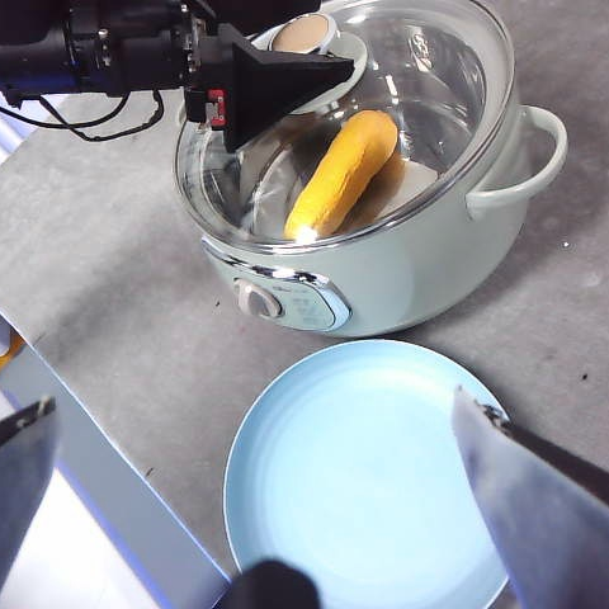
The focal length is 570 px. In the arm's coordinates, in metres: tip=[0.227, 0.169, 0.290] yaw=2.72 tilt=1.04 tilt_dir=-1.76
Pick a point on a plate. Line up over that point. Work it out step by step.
Plate: pixel (347, 487)
Going straight down, the gripper lands at: (422, 601)
Gap right in the image ≈ -0.039 m
Gap up in the image ≈ 0.070 m
Image right, in the arm's axes = (cos(yaw), sin(yaw)) = (cos(2.72), sin(2.72)) = (-0.912, 0.409)
Image up, in the arm's axes = (-sin(yaw), cos(yaw)) = (-0.409, -0.912)
Move = gap right × image right + gap up × image up = -0.039 × (-0.912, 0.409) + 0.070 × (-0.409, -0.912) = (0.007, -0.080) m
New position = tip + move = (0.227, 0.169) + (0.007, -0.080) = (0.234, 0.089) m
Distance to move = √(0.007² + (-0.080)²) = 0.080 m
Already lined up (within 0.02 m)? 0.080 ≥ 0.02, so no
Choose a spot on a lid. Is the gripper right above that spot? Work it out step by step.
Lid: pixel (439, 64)
Going straight down, the gripper lands at: (422, 601)
Gap right in the image ≈ 0.080 m
Gap up in the image ≈ 0.325 m
Image right, in the arm's axes = (cos(yaw), sin(yaw)) = (cos(2.72), sin(2.72)) = (-0.912, 0.409)
Image up, in the arm's axes = (-sin(yaw), cos(yaw)) = (-0.409, -0.912)
Move = gap right × image right + gap up × image up = 0.080 × (-0.912, 0.409) + 0.325 × (-0.409, -0.912) = (-0.206, -0.264) m
New position = tip + move = (0.227, 0.169) + (-0.206, -0.264) = (0.021, -0.095) m
Distance to move = √((-0.206)² + (-0.264)²) = 0.335 m
Lined up (within 0.02 m)? 0.335 ≥ 0.02, so no
